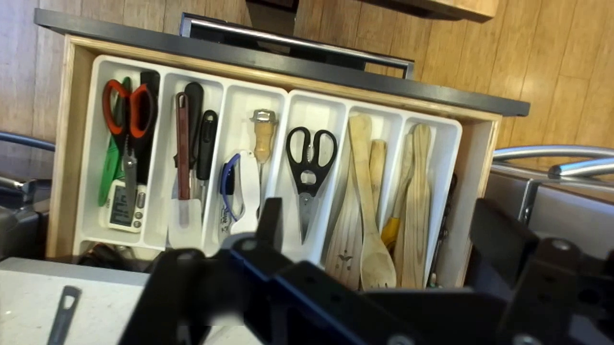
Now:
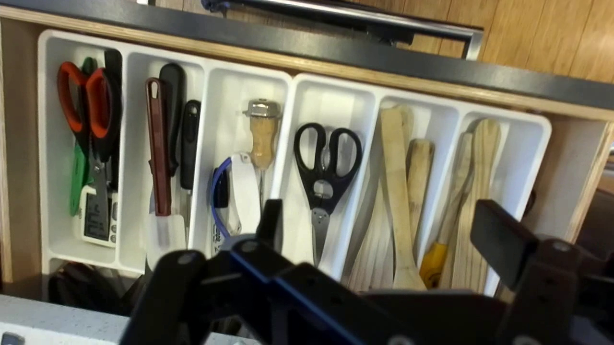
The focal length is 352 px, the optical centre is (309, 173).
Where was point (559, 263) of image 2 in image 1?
on the gripper
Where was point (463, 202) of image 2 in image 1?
[408, 185]
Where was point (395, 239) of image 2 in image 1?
[363, 212]
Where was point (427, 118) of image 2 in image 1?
[381, 123]
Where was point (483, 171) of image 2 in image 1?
[421, 161]
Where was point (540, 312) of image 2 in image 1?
on the gripper
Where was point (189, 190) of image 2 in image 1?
[203, 181]
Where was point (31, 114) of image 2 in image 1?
[79, 120]
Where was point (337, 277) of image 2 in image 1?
[320, 244]
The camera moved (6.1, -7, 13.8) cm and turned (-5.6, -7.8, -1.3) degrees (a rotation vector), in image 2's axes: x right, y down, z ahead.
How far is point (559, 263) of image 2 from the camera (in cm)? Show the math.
In image 1: it moves with the camera, so can't triangulate
Estimated depth ~ 10.6 cm
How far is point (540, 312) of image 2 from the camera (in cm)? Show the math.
In image 1: it moves with the camera, so can't triangulate
Estimated depth ~ 7.9 cm
